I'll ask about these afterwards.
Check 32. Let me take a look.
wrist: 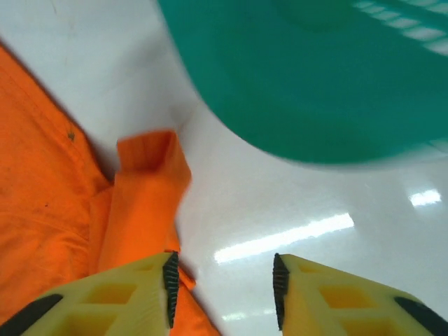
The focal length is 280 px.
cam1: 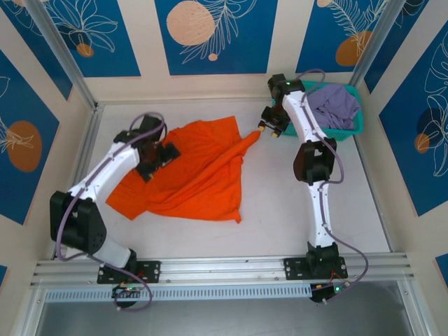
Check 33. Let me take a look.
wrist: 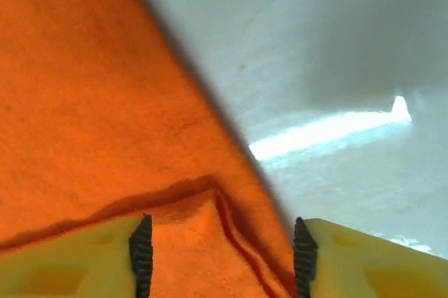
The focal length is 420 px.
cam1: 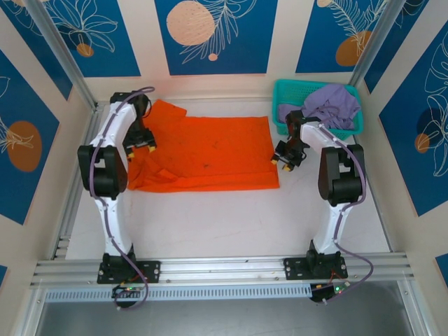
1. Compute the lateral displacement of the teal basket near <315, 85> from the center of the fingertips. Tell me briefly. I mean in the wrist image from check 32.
Probably 1.9in to the right.
